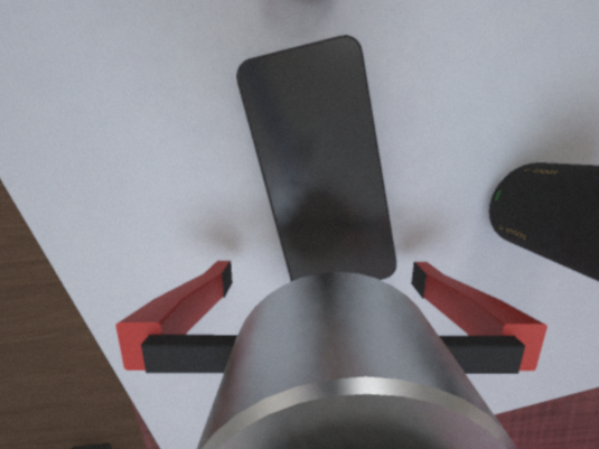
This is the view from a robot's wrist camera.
### What distance is the spot at (516, 392) from the camera at?
A: 8.3 in
B: 13.8 in
C: 22.9 in
A

### So how far away from us is the can at (590, 222) in this picture?
A: 11.0 in
B: 6.8 in
C: 4.3 in
D: 2.6 in
C

### How far is the spot at (53, 27) from where the picture was taken?
A: 5.9 in
B: 9.3 in
C: 3.7 in
A

### From the camera, how far is the phone at (320, 157)?
A: 3.4 in
B: 6.2 in
B

### Camera-to-spot at (552, 119) range?
A: 10.0 in
B: 16.0 in
C: 6.2 in
D: 25.7 in
C

### Give the depth of the spot at (137, 188) relative to the camera.
A: 6.8 in
B: 0.8 in
C: 1.6 in
D: 3.3 in
A

